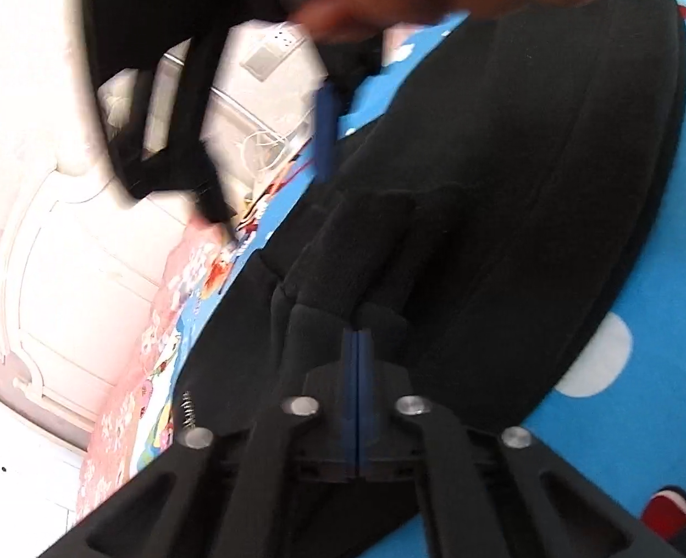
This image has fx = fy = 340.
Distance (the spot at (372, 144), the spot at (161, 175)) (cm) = 19.3
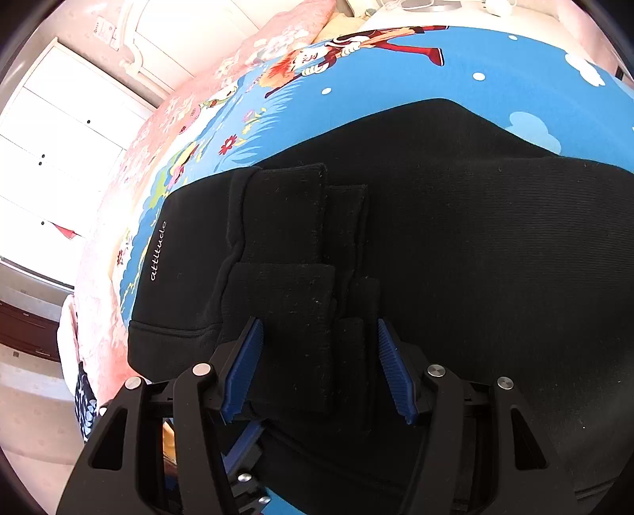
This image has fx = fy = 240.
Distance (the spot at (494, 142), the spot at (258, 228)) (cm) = 15.0
